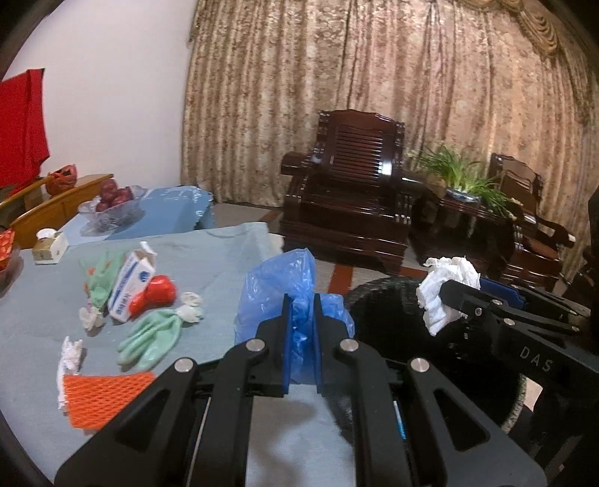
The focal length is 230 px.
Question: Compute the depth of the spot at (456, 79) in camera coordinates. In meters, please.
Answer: Roughly 1.257 metres.

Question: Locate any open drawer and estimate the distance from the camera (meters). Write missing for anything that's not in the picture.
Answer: missing

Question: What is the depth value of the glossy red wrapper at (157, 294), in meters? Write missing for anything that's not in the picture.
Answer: Roughly 0.296 metres.

